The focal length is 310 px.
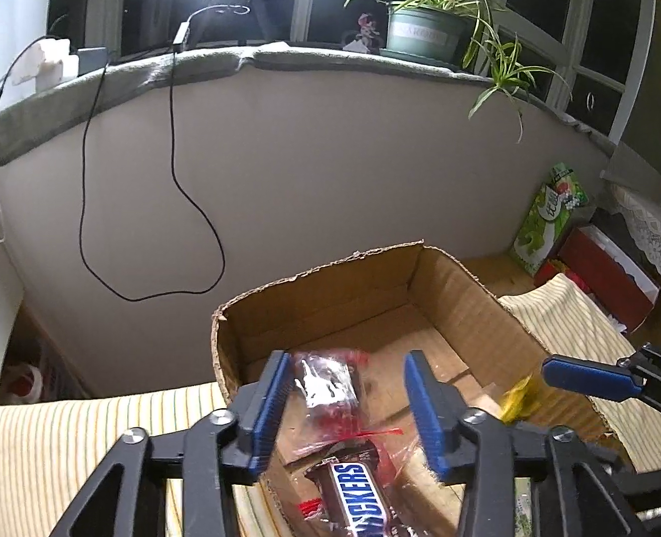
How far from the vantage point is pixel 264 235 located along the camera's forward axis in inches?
19.11

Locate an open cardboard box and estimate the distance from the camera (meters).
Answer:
(475, 297), 0.201 meters

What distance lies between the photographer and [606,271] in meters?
0.534

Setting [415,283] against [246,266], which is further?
[246,266]

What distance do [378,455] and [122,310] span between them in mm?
500

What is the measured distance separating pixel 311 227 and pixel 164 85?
320 mm

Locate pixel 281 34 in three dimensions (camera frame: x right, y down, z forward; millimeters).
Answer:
(-188, -837, 858)

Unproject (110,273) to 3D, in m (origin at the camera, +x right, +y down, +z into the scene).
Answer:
(-0.353, 0.005, 0.400)

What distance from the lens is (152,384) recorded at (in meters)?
0.586

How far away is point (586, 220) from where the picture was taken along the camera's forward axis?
24.65 inches

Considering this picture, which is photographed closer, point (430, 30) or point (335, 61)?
point (335, 61)

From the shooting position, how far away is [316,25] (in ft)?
2.746

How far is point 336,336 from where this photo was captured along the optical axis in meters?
0.227

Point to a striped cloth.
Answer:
(53, 447)

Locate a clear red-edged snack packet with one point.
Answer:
(329, 392)

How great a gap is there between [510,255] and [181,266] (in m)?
0.814

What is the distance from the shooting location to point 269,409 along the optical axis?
0.266ft

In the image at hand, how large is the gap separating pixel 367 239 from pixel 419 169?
161mm

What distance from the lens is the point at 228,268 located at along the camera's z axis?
49.9 cm

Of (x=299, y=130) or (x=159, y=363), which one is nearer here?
(x=299, y=130)
